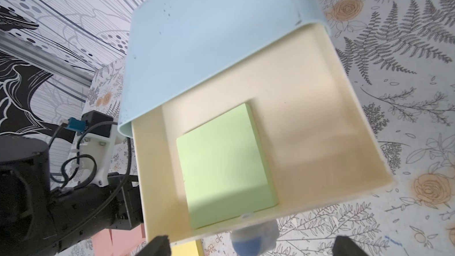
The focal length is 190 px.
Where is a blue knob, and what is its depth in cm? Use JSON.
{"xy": [254, 241], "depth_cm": 11.6}
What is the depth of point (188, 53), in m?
0.139
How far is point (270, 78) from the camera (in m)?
0.156
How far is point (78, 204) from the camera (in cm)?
21.3
